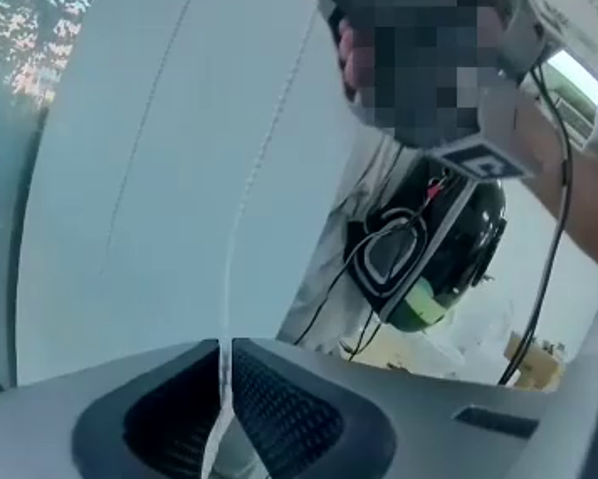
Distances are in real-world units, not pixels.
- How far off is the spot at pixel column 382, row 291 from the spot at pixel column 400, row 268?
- 2.5in.
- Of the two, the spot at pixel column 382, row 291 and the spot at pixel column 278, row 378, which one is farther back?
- The spot at pixel column 382, row 291.
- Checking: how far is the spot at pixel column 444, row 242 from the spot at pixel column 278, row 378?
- 20.2in.
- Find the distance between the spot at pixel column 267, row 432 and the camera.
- 3.3in.
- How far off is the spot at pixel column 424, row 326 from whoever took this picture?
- 20.8in.
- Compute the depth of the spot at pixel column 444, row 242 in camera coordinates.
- 19.7in.
